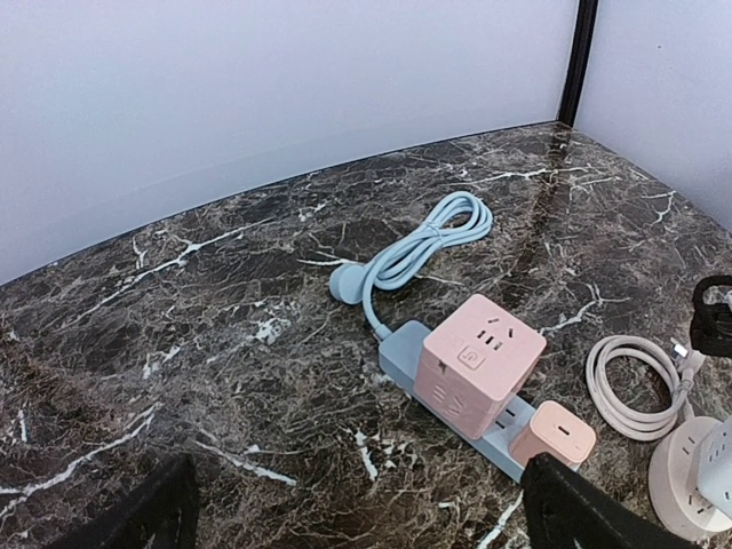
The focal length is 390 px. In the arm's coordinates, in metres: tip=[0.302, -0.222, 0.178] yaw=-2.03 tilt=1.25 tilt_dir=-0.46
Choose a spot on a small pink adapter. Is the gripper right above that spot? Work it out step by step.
Small pink adapter: at (478, 357)
Spot straight below the gripper: below the image
Gap right in the image ≈ 0.067 m
Gap up in the image ≈ 0.095 m
Image right, in the arm's axes = (cos(yaw), sin(yaw)) = (cos(-2.03), sin(-2.03)) = (-0.443, -0.896)
Image up, in the arm's axes = (-sin(yaw), cos(yaw)) = (0.896, -0.443)
Move = gap right × image right + gap up × image up = 0.067 × (-0.443, -0.896) + 0.095 × (0.896, -0.443) = (0.055, -0.102) m
Goal = tip + move = (0.302, -0.222) + (0.055, -0.102) = (0.357, -0.324) m
Length of the move = √(0.055² + (-0.102)²) = 0.116 m
Lined up (within 0.02 m)? 0.116 ≥ 0.02, so no
